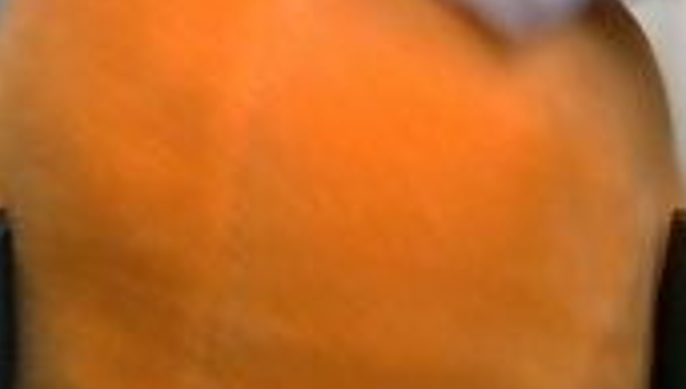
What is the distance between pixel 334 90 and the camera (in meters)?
0.075

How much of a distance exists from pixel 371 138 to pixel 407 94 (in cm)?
1.1

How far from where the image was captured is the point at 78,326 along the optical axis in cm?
7.4

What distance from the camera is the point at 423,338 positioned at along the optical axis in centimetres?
6.8

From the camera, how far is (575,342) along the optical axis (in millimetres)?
76

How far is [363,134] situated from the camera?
0.228 ft

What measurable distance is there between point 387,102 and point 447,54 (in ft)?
0.033

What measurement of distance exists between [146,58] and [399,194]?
0.023 m

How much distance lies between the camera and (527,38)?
0.091m

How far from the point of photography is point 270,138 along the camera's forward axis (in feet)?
0.220

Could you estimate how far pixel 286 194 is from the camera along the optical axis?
2.64 inches

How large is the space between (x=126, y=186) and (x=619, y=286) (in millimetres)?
45

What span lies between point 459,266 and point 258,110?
2.0 cm

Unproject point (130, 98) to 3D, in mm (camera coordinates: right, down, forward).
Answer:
(-17, -8, 69)

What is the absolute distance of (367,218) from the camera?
0.067 metres

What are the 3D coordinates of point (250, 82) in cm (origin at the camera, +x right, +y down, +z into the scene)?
(-0.7, -0.9, 6.8)

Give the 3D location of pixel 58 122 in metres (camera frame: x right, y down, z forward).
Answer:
(-0.024, -0.006, 0.072)

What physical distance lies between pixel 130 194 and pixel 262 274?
13mm
